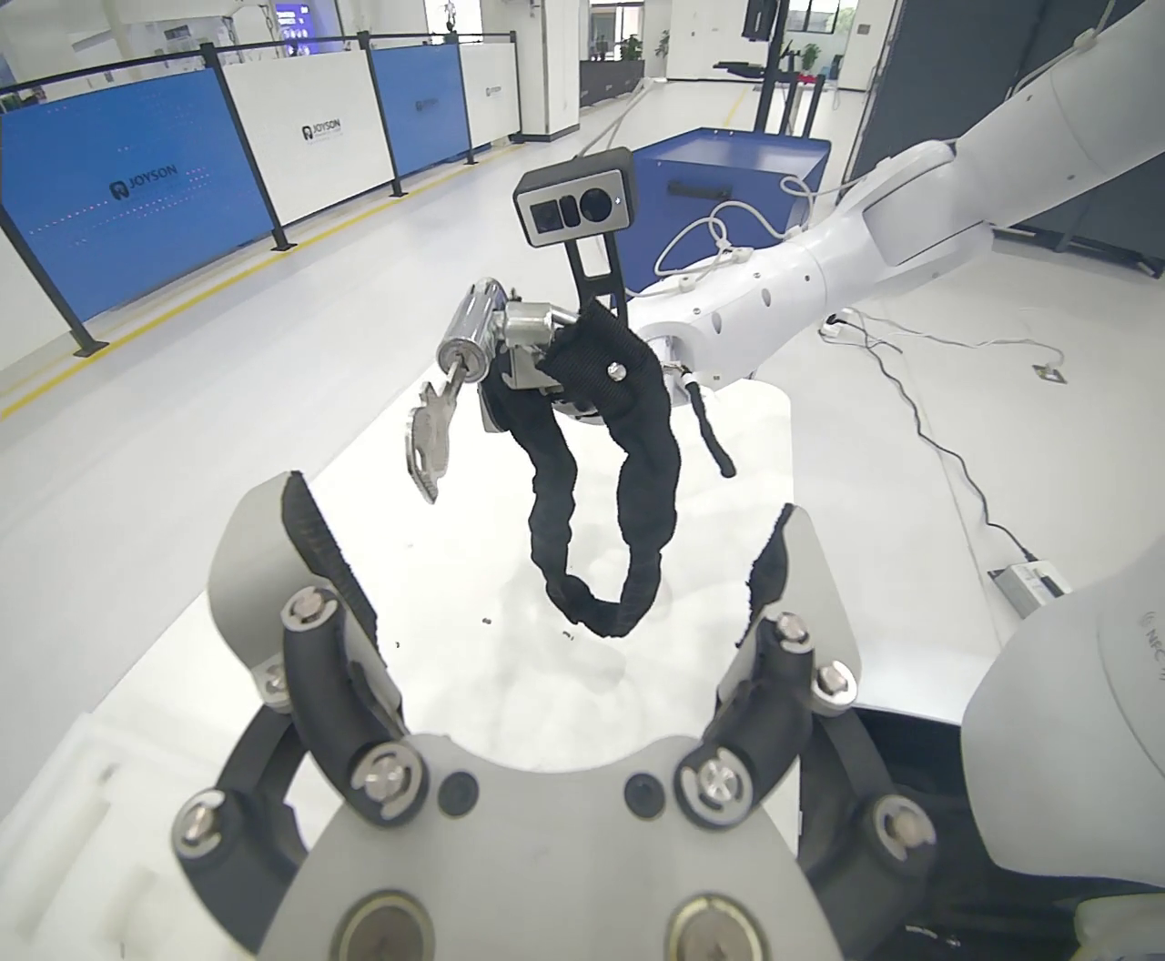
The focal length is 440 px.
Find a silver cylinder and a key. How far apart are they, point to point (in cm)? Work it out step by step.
Silver cylinder: pixel (471, 335), depth ≈ 14.7 cm
Key: pixel (426, 439), depth ≈ 12.3 cm
Difference in the image plane ≈ 3.9 cm
Depth difference = 14.7 - 12.3 = 2.4 cm
Total distance = √(difference in the image plane² + depth difference²) = √(3.9² + 2.4²) = 4.6 cm
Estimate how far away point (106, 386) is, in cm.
188.6
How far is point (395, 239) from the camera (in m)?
3.07
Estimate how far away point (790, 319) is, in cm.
37.8
